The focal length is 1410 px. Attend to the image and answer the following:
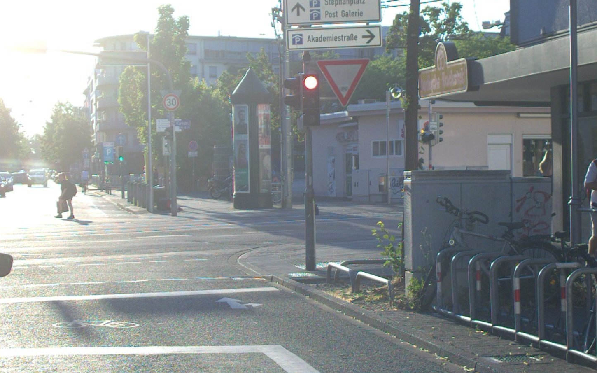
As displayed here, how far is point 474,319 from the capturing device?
45.5ft

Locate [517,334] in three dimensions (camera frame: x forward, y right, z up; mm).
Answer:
(12246, 1894, -1273)

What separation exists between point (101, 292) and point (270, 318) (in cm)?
371

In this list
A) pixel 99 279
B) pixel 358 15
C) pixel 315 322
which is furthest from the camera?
pixel 358 15

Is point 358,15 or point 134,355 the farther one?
point 358,15

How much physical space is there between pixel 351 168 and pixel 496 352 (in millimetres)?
55792

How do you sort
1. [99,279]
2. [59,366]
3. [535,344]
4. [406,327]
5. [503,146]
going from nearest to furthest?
[59,366]
[535,344]
[406,327]
[99,279]
[503,146]

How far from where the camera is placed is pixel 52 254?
1050 inches

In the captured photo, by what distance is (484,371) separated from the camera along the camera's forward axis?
440 inches

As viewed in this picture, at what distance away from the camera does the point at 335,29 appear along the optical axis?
2206 centimetres

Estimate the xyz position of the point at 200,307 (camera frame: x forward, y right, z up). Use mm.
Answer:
(16689, -1157, -1423)

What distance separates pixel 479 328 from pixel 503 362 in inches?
84.6

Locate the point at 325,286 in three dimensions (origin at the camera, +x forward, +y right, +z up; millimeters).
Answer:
(19359, 371, -1366)

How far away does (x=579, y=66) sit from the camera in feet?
62.2

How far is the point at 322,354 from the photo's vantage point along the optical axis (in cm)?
1225

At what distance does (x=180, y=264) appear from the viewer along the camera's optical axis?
2420cm

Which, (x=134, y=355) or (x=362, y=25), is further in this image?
(x=362, y=25)

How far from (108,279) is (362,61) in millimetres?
5198

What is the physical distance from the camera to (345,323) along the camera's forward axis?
14870 mm

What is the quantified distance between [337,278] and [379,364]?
8.50 metres

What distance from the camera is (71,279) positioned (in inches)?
813

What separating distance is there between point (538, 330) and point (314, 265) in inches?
395

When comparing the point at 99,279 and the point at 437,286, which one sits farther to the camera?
the point at 99,279
